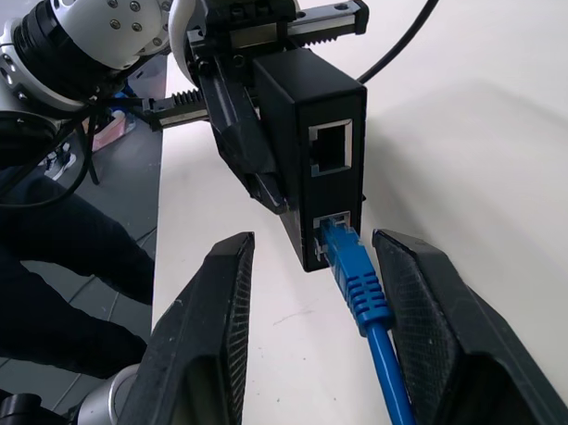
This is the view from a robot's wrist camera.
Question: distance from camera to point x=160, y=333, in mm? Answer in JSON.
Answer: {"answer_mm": 63}

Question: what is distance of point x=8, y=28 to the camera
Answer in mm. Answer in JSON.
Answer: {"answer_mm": 204}

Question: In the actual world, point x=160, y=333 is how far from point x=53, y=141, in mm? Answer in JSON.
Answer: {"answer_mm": 238}

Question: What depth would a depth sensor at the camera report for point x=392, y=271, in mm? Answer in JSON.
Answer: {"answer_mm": 87}

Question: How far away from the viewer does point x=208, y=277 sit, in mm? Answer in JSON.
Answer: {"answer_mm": 72}

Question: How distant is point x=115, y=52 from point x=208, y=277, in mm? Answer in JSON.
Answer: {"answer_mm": 183}

